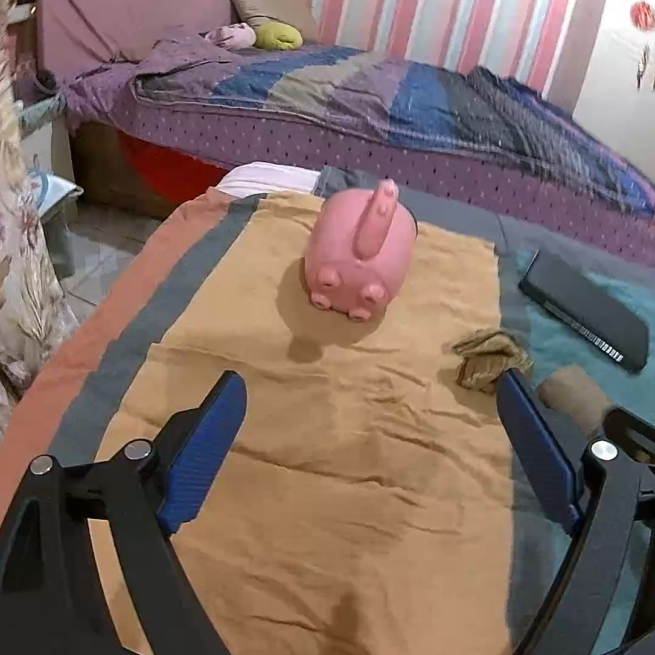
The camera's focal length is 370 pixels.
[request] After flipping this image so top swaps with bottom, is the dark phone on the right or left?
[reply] right
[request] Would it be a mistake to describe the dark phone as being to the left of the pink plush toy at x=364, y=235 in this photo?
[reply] yes
